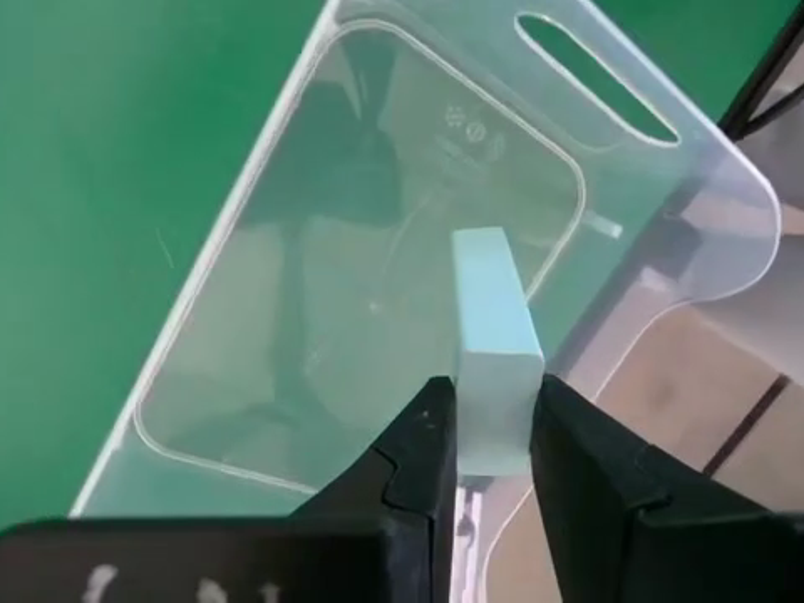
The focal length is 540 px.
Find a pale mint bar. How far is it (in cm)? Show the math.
Pixel: (494, 327)
Opposite edges: (460, 353), (542, 351)
Span in the image = sqrt((542 - 460)**2 + (353 - 351)**2) = 82 px
True span ~ 1.4 cm
Distance = focal length * true span / span in the image = 540 * 1.4 / 82 = 9.2 cm
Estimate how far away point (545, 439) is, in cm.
8.5
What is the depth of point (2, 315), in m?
0.165
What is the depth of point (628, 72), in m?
0.123
